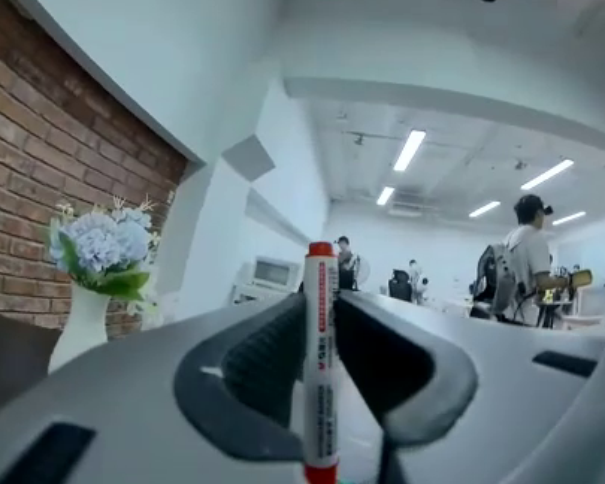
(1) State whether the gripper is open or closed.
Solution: The gripper is closed around a red and white marker.
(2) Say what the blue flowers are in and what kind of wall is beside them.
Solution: The blue flowers are in a white vase next to a brick wall.
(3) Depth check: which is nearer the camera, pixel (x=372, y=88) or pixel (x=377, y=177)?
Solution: pixel (x=372, y=88)
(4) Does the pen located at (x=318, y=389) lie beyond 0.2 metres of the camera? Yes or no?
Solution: no
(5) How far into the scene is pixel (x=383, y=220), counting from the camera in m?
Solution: around 5.48 metres
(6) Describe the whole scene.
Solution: A gripper holds a white marker with red ends upright in the middle of the view. On the left, a vase of pale blue flowers stands by a brick wall. Behind the gripper is a bright white room with ceiling lights and several people, including one wearing a cap and a backpack on the right.
